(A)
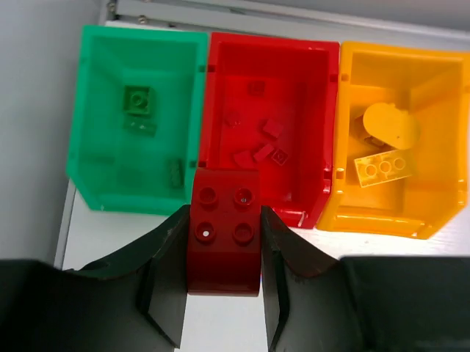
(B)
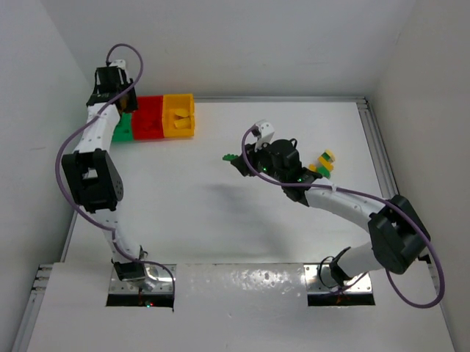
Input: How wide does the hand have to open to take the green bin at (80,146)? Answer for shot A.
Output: 0.119 metres
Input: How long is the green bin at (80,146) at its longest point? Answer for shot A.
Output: 0.179 metres
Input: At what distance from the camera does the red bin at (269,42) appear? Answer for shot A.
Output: 0.259 metres
